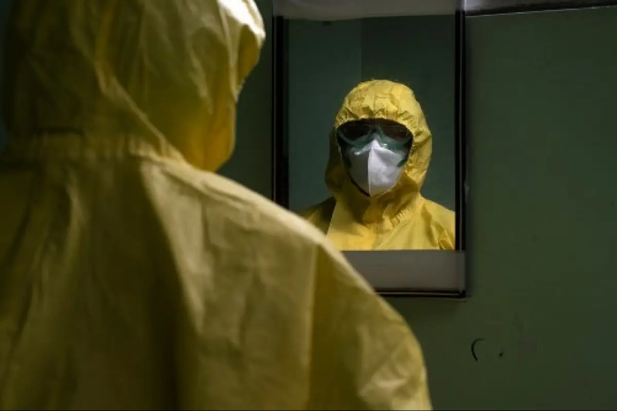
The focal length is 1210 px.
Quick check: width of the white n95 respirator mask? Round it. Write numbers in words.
twelve centimetres
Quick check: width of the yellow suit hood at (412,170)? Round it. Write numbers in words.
twenty-one centimetres
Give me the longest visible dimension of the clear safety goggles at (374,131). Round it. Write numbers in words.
sixteen centimetres
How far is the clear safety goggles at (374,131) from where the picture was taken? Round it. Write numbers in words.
two hundred sixty-two centimetres
